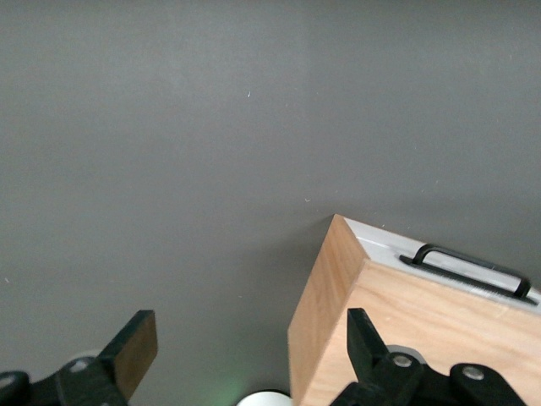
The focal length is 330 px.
<question>Not the pixel distance, the real one: how far is the spot at pixel x=322, y=36 from the spot at pixel x=188, y=195? Use a full sentence.</question>
<answer>As the crow flies, the spot at pixel x=322, y=36 to the spot at pixel x=188, y=195 is 34.7 cm.</answer>
<question>Distance, the spot at pixel x=68, y=243 to the spot at pixel x=221, y=189? Use a full sentence.</question>
<answer>Measured point to point, the spot at pixel x=68, y=243 and the spot at pixel x=221, y=189 are 31.3 cm apart.</answer>
<question>Looking at this photo, what's the depth of the spot at pixel x=408, y=32? Tell me briefly.</question>
<answer>The spot at pixel x=408, y=32 sits 51.1 cm from the camera.</answer>
<question>Depth order question: does the spot at pixel x=322, y=36 come after the spot at pixel x=68, y=243 going away from the camera? Yes or no?</question>
<answer>No.</answer>
<question>What is the distance between the camera and the spot at pixel x=221, y=189? Use a full sentence.</question>
<answer>The spot at pixel x=221, y=189 appears at a camera distance of 58.4 cm.</answer>
